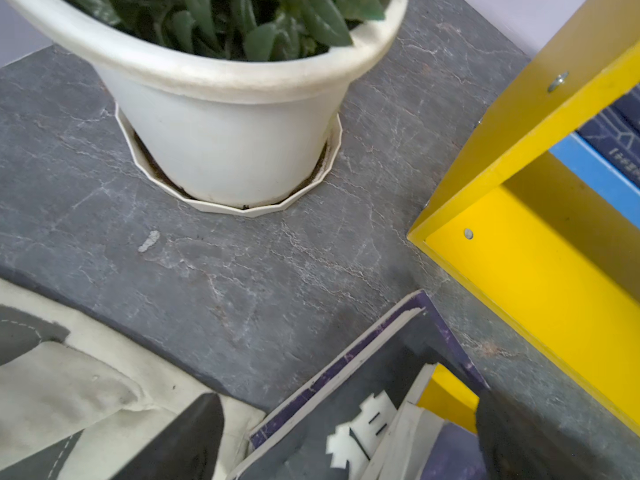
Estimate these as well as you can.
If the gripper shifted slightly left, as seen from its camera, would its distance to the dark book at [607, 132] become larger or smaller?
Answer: Larger
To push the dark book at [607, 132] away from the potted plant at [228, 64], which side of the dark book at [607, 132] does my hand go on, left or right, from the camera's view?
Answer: Left
